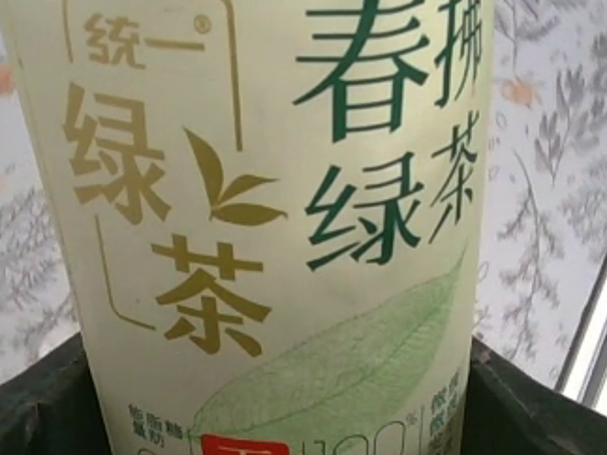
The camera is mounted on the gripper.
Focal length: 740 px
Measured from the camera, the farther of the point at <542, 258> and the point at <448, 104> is the point at <542, 258>.
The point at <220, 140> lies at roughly 2.9 inches from the camera.
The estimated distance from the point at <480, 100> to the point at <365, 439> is 1.8 inches.
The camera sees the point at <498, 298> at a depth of 15.4 inches.
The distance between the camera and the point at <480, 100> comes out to 3.4 inches.
